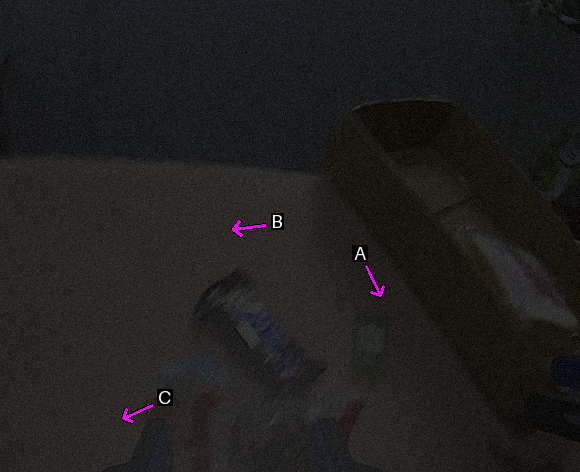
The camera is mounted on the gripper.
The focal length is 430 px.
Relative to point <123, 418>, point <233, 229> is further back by 9.8 centimetres.
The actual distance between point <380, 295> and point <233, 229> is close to 11.3 centimetres.
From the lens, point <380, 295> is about 30.3 centimetres away.
